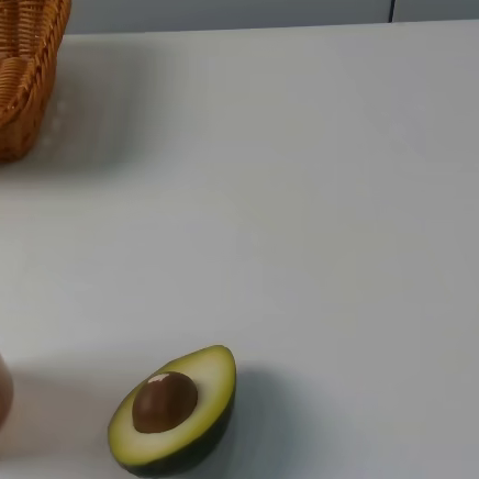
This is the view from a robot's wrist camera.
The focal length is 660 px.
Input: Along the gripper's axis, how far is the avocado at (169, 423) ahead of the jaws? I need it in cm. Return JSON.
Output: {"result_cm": 18.3}
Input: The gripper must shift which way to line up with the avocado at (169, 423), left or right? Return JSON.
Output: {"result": "left"}
